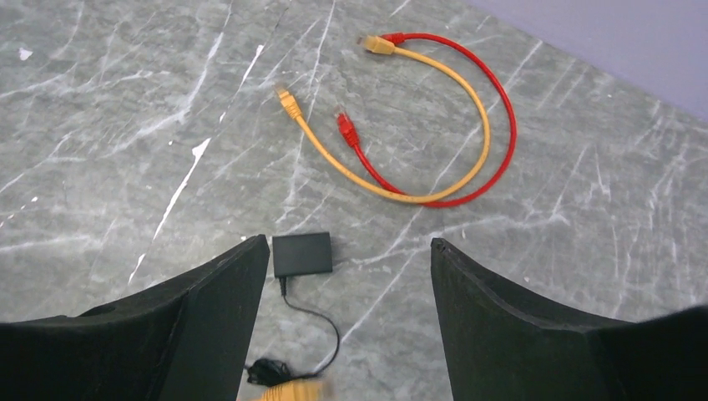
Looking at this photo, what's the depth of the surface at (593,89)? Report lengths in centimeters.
Estimated at 41.9 centimeters.
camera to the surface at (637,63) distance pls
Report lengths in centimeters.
Estimated at 40.4 centimeters.
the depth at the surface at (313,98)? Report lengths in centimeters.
Depth: 36.0 centimeters.
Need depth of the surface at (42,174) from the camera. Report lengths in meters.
Roughly 0.306 meters.
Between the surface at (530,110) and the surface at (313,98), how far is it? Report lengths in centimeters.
Roughly 23.8 centimeters in a straight line.
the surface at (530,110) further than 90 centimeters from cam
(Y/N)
N
